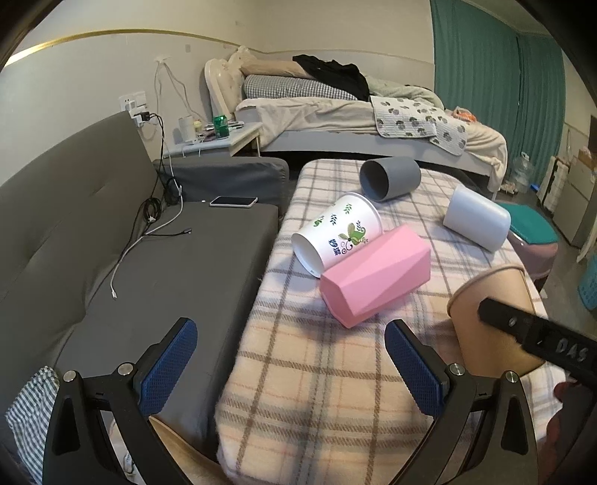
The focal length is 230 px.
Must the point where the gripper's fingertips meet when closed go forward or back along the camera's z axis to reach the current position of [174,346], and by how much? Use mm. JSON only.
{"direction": "back", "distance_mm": 49}

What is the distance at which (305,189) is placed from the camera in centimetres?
40.4

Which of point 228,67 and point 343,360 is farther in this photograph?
point 228,67

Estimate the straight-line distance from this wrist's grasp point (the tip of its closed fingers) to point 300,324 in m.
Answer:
0.079

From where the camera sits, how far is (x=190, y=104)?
3.429 ft

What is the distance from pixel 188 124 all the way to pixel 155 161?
34.2 cm

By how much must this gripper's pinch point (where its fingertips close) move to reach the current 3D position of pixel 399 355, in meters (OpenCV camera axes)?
(0.050, 0.010, -0.043)

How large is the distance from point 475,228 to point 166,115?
1292mm

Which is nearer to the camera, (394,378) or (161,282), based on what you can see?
(394,378)

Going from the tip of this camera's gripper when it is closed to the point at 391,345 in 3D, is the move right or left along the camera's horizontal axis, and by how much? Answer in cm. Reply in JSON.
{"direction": "right", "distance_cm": 5.0}

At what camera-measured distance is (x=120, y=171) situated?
58.8cm

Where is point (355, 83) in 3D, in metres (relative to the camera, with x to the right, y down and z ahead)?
(0.452, -1.193, 1.224)

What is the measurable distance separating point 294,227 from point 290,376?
0.201 m

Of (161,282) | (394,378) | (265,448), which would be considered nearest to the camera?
(265,448)

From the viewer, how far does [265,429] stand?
0.439 feet

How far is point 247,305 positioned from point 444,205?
45.6cm

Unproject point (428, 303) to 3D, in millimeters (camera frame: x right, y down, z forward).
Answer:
(144, 50, 205)

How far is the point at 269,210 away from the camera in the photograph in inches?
29.15

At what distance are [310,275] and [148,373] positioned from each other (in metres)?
0.200

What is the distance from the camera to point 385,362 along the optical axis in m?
0.167

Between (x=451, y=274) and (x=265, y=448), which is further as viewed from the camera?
(x=451, y=274)

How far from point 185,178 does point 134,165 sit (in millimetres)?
216

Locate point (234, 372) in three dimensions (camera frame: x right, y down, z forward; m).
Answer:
(-0.046, 0.098, 0.171)

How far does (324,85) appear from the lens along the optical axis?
1.238 metres

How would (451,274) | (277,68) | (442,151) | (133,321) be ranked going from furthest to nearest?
(277,68) > (442,151) > (133,321) > (451,274)

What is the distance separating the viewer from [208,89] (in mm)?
1175

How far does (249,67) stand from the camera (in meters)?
1.322
